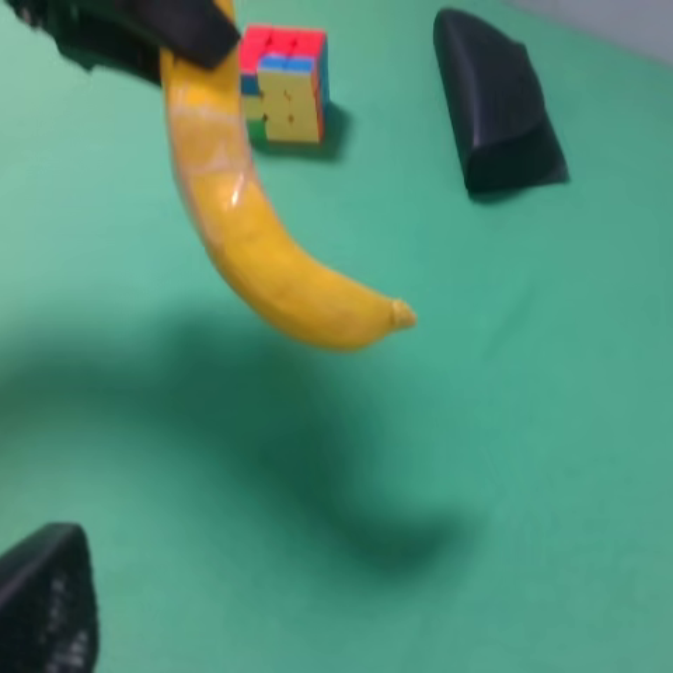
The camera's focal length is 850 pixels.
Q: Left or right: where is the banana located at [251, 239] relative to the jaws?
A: Easy: left.
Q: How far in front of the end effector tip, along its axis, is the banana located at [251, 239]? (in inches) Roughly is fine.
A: 9in or so.
